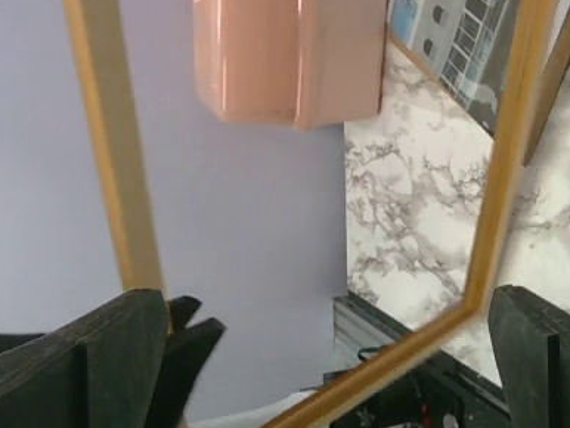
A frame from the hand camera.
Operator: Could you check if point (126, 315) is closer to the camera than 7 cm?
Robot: no
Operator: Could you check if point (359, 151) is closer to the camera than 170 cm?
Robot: yes
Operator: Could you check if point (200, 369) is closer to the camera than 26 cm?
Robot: no
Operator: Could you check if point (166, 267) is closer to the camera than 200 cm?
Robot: yes
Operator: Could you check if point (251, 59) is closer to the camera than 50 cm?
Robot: no
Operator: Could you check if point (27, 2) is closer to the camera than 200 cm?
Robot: yes
